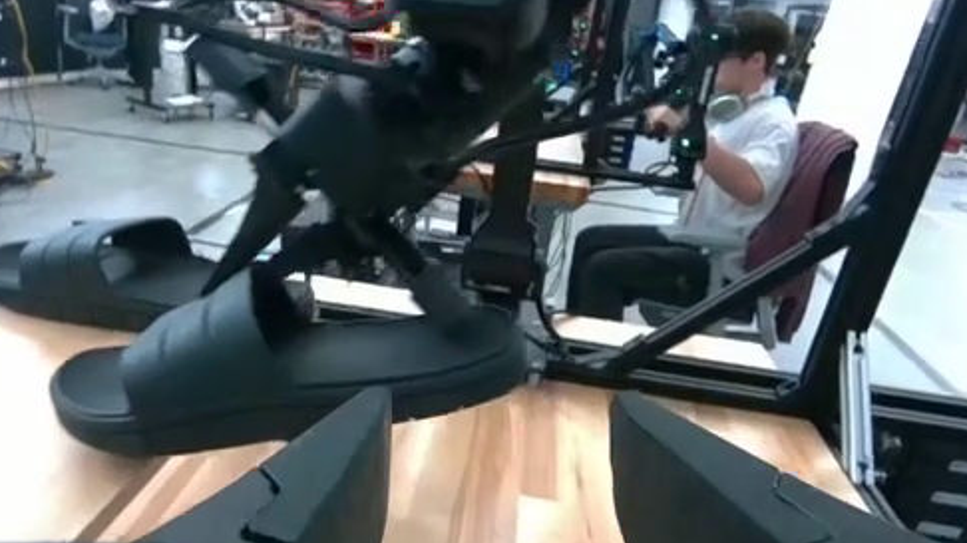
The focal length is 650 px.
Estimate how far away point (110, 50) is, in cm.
483.8
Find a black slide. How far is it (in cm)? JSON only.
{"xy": [110, 273], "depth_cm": 43.5}
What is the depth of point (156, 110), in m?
5.36
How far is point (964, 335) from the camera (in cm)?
299.8
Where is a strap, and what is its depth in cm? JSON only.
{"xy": [60, 261], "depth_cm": 42.5}
